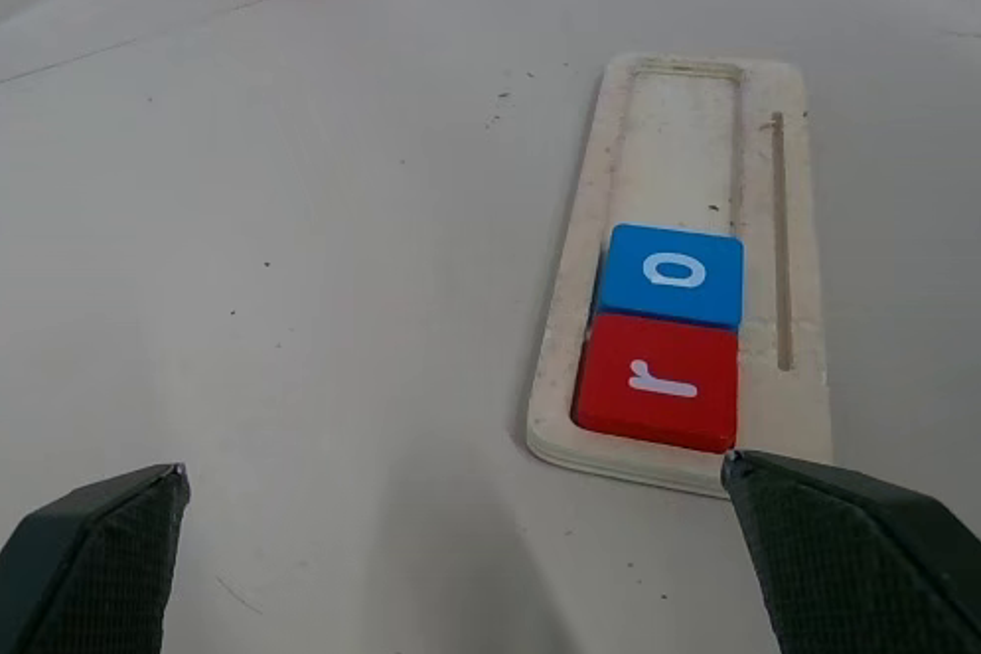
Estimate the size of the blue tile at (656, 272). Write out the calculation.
True size ≈ 3.1 cm
Opposite edges: (605, 266), (740, 284)
Apparent size = √((740 − 605)² + (284 − 266)²) = 136 px
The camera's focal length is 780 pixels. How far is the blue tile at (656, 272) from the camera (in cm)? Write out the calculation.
Distance from the camera = focal length × true size / apparent size = 780 × 3.1 / 136 = 17.8 cm
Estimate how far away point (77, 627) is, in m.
0.069
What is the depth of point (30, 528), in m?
0.074
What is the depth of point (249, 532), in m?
0.166
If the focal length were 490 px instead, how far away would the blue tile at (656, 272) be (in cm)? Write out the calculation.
Distance from the camera = focal length × true size / apparent size = 490 × 3.1 / 136 = 11.2 cm
